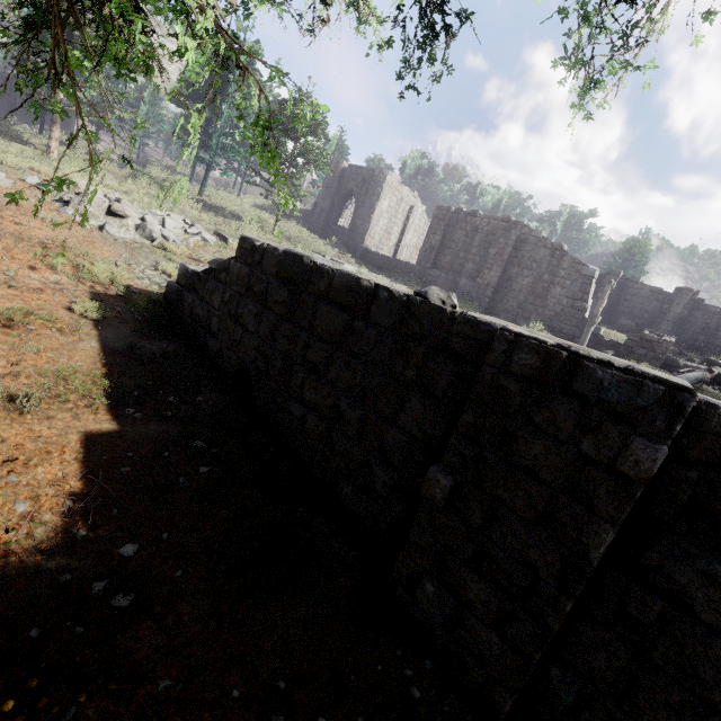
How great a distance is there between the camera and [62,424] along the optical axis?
3.95 meters

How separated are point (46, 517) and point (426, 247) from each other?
2581cm

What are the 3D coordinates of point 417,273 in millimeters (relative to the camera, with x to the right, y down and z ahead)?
(4157, -6380, 26344)

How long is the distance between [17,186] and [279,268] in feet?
31.4

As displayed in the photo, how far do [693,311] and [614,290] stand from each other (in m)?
4.74

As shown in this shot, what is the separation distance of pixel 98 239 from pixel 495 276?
20512 millimetres

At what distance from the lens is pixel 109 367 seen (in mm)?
5172

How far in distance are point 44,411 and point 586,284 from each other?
2321 cm

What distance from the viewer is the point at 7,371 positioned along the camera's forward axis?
420 cm

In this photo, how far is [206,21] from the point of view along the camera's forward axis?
1283 millimetres

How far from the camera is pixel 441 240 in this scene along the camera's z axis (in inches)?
998

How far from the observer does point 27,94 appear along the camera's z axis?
15961 mm

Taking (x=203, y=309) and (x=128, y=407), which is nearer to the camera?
(x=128, y=407)

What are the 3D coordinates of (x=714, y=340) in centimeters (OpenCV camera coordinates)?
(2310, -129, 2350)

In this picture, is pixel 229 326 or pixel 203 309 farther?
pixel 203 309

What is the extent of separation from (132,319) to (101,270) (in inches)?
61.4

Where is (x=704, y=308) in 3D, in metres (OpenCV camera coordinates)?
(22.78, -3.47, 23.86)

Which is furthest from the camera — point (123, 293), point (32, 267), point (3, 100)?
point (3, 100)

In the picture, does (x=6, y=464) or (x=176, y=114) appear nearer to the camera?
(x=6, y=464)

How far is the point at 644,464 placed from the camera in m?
2.32

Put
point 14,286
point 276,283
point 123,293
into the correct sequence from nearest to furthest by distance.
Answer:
1. point 276,283
2. point 14,286
3. point 123,293

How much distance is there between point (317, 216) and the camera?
31.0 m

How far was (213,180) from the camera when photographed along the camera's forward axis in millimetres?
45219
